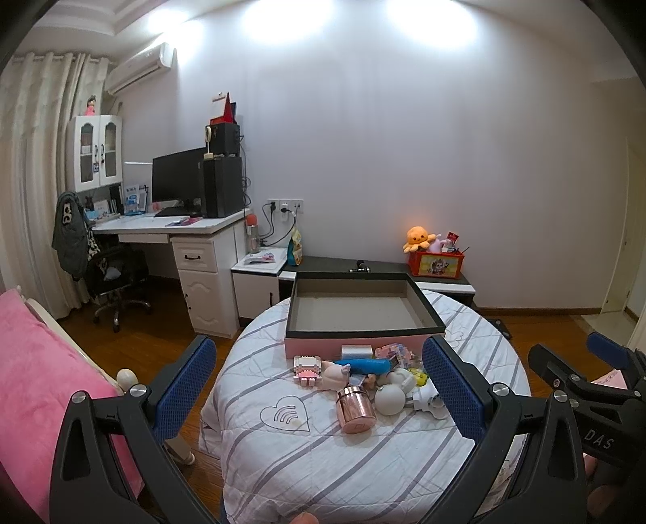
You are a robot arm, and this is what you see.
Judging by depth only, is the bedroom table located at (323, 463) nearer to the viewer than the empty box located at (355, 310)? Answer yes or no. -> yes
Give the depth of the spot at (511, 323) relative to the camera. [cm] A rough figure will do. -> About 153 centimetres from the camera.
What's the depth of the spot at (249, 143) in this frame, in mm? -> I'd estimate 1502 millimetres.
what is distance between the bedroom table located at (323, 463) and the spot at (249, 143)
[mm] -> Just about 1723 millimetres.
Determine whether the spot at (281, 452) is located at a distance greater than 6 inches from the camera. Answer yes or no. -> yes
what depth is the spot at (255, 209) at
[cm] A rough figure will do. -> Its depth is about 166 centimetres.
